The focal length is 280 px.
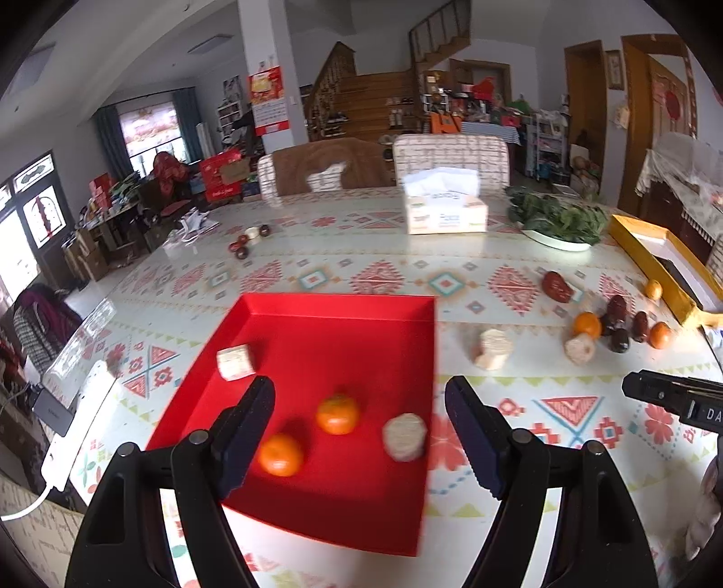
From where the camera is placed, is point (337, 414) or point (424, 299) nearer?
point (337, 414)

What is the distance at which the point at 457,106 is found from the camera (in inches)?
88.25

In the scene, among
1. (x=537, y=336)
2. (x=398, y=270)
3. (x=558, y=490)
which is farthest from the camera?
(x=398, y=270)

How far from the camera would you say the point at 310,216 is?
601mm

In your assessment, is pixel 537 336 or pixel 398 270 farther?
pixel 398 270

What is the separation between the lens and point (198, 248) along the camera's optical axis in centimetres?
57.7

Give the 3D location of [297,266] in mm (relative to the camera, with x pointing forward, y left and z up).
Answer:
(432, 100, 62)

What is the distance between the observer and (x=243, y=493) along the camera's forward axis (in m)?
0.17

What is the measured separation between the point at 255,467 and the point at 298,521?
5.9 cm

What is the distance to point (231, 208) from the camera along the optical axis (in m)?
0.80

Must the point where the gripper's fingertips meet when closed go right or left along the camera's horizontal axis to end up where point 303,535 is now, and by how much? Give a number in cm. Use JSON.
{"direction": "left", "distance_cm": 3.4}

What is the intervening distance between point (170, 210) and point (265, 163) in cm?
266.1

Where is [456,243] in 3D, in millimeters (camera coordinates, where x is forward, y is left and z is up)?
(424, -155, 99)

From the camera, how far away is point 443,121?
208.5 centimetres

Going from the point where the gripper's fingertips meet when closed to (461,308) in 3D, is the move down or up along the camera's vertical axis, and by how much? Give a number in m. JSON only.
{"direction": "up", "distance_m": 0.031}

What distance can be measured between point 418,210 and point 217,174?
2677 millimetres

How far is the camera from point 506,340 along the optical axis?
23.6 cm

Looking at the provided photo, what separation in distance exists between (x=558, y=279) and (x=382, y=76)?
463.5 centimetres

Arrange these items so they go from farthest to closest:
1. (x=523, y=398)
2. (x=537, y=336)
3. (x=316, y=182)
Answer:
(x=316, y=182) > (x=537, y=336) > (x=523, y=398)

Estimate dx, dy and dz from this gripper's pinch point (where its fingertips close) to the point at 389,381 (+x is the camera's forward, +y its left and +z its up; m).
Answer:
(0.114, -0.026, -0.035)

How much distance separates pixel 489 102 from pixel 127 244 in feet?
16.13

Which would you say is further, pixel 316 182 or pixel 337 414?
pixel 316 182

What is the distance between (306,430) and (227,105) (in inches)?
288.58

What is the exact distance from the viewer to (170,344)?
0.33m

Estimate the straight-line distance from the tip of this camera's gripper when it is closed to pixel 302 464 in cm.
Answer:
10.7

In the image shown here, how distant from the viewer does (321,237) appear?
0.50 meters

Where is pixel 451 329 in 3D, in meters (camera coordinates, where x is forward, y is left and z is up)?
(0.287, -0.098, -0.026)
